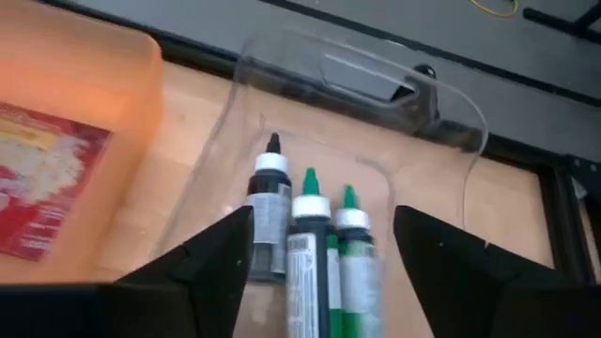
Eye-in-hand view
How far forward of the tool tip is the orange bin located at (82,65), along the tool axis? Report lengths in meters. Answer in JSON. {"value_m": 0.18}
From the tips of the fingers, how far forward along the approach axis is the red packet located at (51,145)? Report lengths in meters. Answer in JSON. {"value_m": 0.12}
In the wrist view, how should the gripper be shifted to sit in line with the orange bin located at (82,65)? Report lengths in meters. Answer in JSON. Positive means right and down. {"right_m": -0.20, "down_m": -0.05}
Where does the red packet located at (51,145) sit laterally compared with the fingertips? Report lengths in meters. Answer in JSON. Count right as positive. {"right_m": -0.20}
